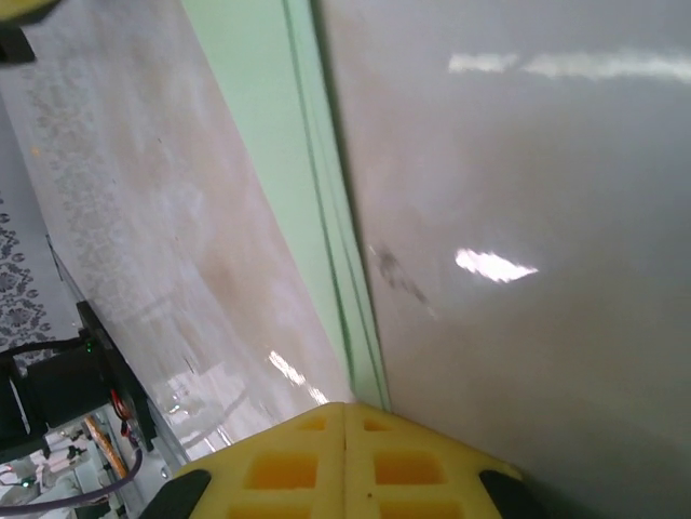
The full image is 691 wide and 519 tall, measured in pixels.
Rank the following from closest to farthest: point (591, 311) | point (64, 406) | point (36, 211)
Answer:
point (591, 311) → point (64, 406) → point (36, 211)

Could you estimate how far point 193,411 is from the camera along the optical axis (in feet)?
0.692

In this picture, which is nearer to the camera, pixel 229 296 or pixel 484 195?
pixel 484 195

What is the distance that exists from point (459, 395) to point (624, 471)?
0.076ft

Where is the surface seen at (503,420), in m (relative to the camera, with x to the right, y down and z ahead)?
(0.023, 0.023, 0.061)

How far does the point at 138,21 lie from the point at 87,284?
33.6cm

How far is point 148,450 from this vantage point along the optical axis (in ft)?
1.175

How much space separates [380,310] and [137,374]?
310mm

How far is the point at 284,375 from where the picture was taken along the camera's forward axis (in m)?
0.115

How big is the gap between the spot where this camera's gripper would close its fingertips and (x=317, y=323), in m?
0.023

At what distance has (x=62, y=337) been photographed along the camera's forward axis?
652 mm

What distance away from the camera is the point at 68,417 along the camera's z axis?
37.7 centimetres

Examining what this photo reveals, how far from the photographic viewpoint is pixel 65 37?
0.604ft

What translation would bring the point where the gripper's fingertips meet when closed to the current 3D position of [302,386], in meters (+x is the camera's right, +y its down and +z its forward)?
(-0.012, -0.004, 0.015)

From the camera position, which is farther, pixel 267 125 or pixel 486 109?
pixel 267 125

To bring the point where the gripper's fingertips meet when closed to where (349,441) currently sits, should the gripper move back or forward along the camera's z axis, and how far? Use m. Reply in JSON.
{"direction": "back", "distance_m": 0.021}

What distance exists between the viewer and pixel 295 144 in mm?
80

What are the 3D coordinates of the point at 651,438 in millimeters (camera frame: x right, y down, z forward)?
(34, 19, 46)

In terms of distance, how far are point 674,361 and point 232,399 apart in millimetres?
142

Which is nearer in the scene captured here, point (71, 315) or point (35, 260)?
point (35, 260)

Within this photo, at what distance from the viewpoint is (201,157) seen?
0.114 metres

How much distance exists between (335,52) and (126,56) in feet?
0.335

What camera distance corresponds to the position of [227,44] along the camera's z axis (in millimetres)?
87

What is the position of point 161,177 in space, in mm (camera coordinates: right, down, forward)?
(-62, -29, 143)

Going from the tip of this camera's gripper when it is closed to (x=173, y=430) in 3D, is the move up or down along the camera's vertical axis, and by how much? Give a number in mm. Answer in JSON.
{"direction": "down", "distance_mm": 73}

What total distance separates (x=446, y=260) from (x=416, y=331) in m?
0.015

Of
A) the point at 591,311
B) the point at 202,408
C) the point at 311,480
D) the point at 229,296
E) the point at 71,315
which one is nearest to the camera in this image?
the point at 591,311
